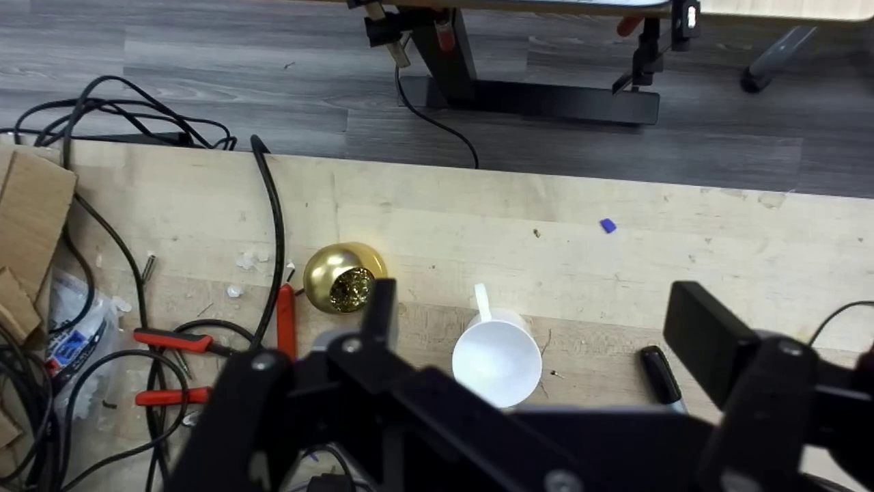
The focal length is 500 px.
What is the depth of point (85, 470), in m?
0.555
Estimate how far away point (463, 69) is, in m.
1.065
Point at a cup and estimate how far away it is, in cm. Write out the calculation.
Pixel: (496, 352)
Edge pixels: (465, 328), (535, 388)
Apparent span = sqrt((535 - 465)**2 + (388 - 328)**2) = 92 px
Real span ~ 7.4 cm
Distance = focal length * real span / apparent span = 500 * 7.4 / 92 = 40.2 cm
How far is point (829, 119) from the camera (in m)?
1.289
